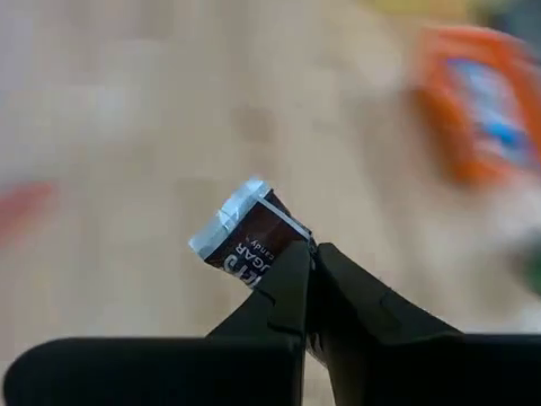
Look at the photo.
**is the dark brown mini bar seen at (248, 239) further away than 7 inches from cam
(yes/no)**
no

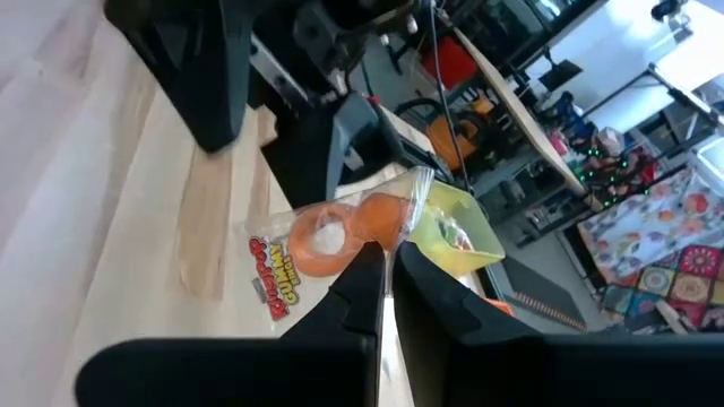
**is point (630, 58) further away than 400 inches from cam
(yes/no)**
no

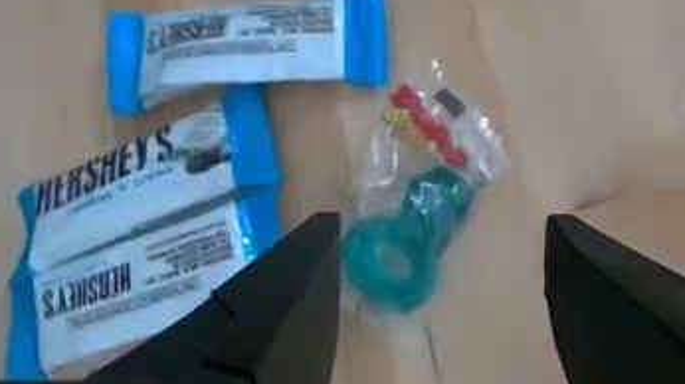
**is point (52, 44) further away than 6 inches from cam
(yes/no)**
yes

